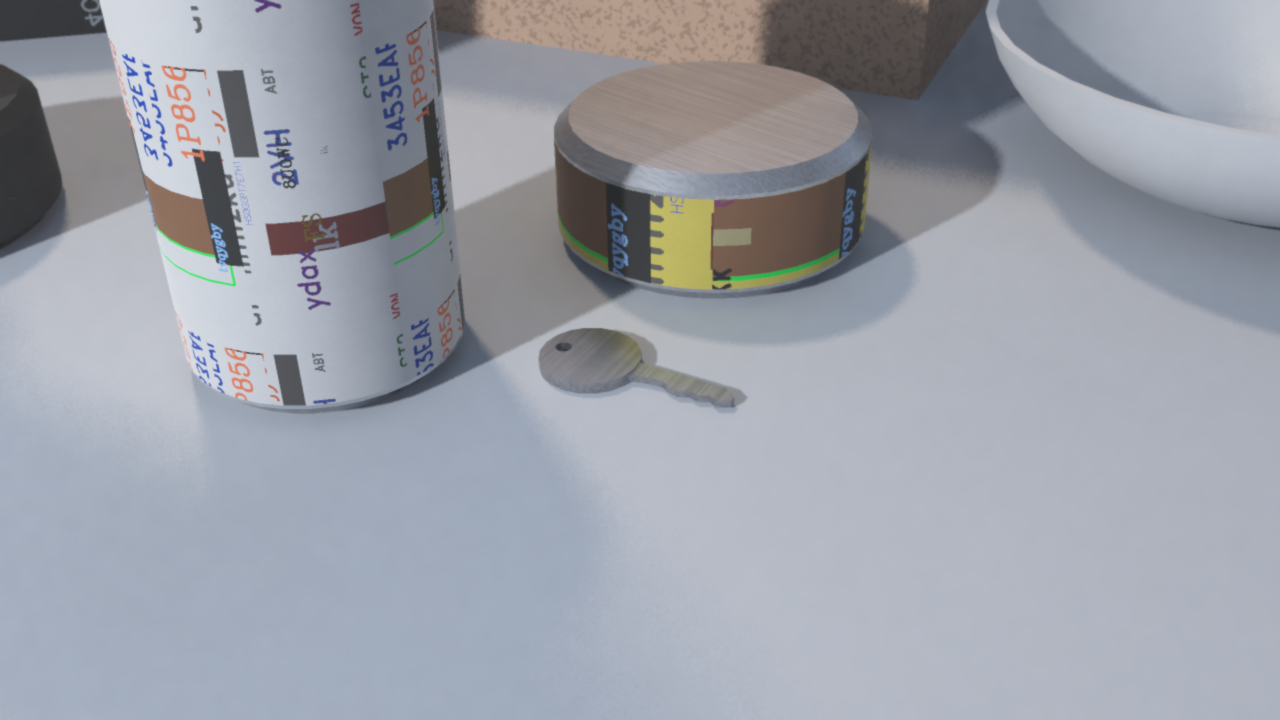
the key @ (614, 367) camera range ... 30.0 cm
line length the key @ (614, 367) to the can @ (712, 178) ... 5.3 cm
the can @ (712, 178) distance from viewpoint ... 31.2 cm
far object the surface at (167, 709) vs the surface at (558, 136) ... The surface at (558, 136)
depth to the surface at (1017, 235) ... 35.8 cm
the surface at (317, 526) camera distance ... 25.8 cm
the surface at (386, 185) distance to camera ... 26.7 cm
